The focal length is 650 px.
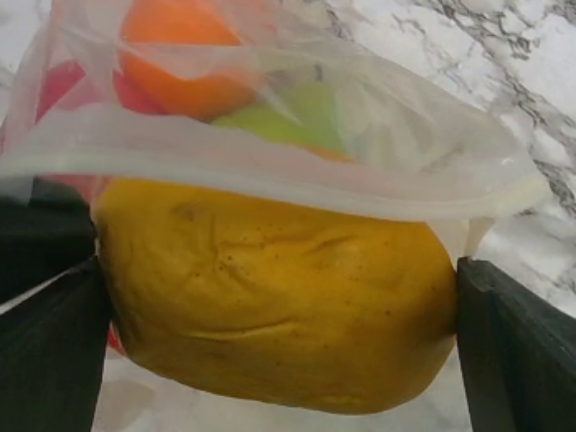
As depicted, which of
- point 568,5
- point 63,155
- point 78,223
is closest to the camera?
point 63,155

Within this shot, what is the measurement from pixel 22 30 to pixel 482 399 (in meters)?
0.340

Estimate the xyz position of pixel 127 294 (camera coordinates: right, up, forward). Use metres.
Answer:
(-0.033, -0.016, 0.135)

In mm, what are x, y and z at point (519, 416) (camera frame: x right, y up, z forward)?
(36, -31, 99)

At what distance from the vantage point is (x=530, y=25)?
32.4 cm

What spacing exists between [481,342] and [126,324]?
0.072 metres

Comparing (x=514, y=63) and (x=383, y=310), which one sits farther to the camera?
(x=514, y=63)

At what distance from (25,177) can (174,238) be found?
0.103 feet

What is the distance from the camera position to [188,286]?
0.129 metres

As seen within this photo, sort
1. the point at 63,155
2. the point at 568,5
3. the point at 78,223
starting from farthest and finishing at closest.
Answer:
1. the point at 568,5
2. the point at 78,223
3. the point at 63,155

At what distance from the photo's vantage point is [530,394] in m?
0.094

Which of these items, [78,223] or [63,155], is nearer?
[63,155]

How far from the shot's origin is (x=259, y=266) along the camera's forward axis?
128 millimetres

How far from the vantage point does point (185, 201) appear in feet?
0.436

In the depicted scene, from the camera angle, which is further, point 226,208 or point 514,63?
point 514,63

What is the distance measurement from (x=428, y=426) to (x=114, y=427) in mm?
158

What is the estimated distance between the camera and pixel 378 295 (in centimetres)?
13.1

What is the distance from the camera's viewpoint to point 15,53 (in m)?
0.367

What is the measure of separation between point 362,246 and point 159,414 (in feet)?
0.781

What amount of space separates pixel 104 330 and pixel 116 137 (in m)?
0.043

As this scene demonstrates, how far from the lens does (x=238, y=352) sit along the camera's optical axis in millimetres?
132

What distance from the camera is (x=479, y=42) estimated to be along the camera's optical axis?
0.327 meters

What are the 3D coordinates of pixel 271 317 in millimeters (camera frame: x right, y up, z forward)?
(-3, -20, 128)
